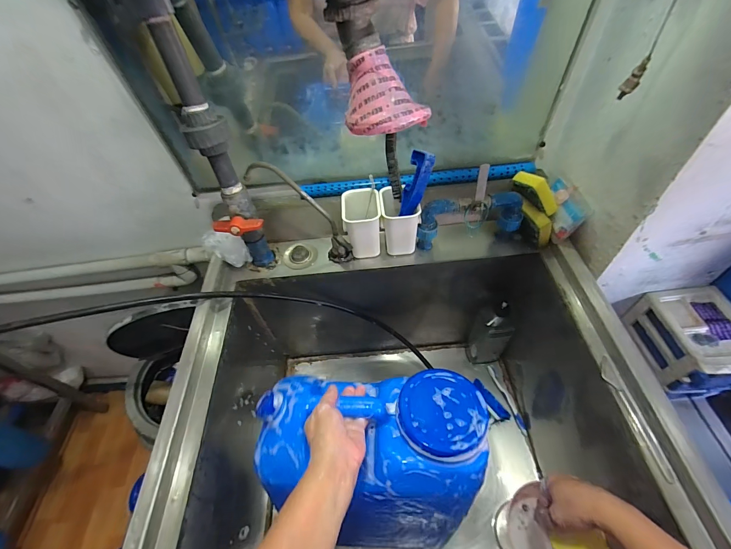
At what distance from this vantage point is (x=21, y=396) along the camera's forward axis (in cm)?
125.7

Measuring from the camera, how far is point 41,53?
1.687ft

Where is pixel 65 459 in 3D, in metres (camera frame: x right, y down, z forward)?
(-1.243, 0.765, 1.381)

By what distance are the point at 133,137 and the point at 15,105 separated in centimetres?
19.4

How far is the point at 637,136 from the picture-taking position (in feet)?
1.607

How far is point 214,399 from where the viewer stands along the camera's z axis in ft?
1.789

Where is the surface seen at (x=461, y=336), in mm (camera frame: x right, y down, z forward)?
(281, 183, 977)

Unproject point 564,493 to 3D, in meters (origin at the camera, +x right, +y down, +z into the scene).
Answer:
(0.258, 0.283, 0.432)

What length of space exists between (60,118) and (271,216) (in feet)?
1.289

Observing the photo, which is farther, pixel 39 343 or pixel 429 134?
pixel 39 343

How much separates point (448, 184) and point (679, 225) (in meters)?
0.383

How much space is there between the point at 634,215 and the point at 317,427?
0.553 metres

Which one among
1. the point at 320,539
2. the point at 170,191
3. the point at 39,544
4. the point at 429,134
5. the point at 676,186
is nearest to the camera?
the point at 320,539

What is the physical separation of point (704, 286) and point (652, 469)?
0.452 m

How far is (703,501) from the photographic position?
1.298 ft

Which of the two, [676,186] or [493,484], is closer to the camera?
[676,186]

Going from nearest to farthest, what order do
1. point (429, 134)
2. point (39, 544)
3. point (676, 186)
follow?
1. point (676, 186)
2. point (429, 134)
3. point (39, 544)

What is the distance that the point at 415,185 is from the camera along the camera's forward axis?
1.919 ft

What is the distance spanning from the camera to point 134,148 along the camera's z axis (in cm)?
63.5

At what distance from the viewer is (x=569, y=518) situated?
0.421 meters

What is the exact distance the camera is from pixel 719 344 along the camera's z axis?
0.601 metres

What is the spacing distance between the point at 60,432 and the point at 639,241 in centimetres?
200.4
